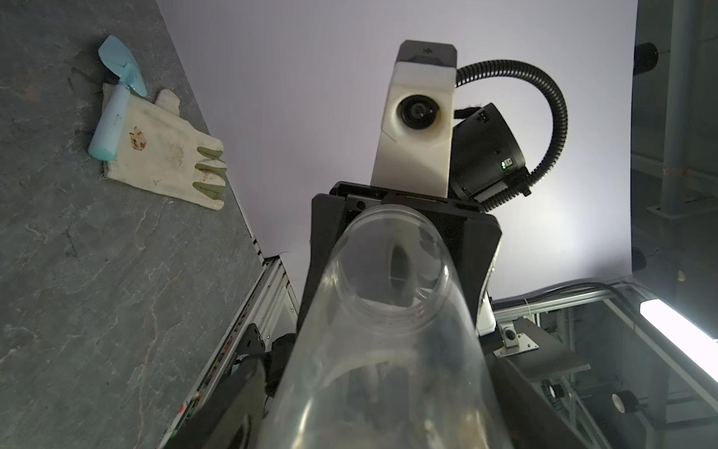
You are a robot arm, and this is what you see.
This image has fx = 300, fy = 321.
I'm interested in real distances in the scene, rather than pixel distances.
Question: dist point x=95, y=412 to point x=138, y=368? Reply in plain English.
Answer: About 0.057m.

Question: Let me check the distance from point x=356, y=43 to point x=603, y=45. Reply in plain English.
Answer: roughly 0.522m

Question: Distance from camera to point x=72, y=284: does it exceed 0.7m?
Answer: no

